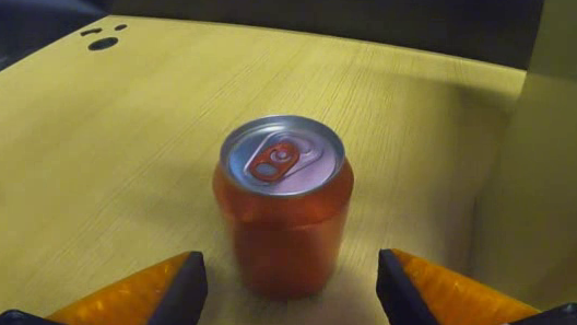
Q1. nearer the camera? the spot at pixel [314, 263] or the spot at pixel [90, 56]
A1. the spot at pixel [314, 263]

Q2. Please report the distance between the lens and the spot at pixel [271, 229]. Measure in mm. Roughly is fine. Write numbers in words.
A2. one hundred thirty-eight millimetres

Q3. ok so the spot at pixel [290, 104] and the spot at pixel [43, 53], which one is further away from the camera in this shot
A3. the spot at pixel [43, 53]

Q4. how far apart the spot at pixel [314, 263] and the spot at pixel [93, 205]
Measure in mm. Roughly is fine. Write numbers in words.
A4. one hundred ninety-five millimetres

